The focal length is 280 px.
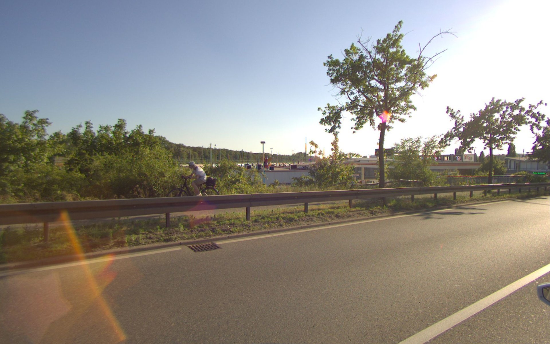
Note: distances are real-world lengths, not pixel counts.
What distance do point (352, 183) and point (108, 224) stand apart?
41.7 ft

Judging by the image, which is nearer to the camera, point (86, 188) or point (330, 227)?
point (330, 227)

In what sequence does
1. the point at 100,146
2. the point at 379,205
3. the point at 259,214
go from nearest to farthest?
the point at 259,214
the point at 379,205
the point at 100,146

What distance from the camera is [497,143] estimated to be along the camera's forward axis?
18.6 meters

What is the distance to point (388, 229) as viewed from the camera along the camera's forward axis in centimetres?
704

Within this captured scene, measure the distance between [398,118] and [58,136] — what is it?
41.6 ft

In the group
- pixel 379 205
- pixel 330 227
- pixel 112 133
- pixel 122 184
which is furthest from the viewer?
pixel 112 133

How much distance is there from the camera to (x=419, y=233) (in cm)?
670

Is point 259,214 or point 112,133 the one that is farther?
point 112,133

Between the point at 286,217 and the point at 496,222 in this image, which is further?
the point at 496,222

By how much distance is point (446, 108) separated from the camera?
1850 cm

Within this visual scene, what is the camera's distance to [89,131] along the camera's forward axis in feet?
39.7

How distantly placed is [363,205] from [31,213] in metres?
9.30

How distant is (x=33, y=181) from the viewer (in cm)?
855

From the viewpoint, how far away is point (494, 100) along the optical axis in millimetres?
18629

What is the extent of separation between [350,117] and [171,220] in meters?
8.49

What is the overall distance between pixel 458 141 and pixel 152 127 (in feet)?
60.1

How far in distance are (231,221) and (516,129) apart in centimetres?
2164

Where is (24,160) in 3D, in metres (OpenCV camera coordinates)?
(-8.33, -0.43, 9.30)

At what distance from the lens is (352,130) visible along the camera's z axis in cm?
1215

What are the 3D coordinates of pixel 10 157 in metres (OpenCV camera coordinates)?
(-8.25, -0.50, 8.73)

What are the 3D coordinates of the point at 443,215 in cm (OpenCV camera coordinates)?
(554, 133, 942)

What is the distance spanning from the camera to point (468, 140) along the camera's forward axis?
58.8ft
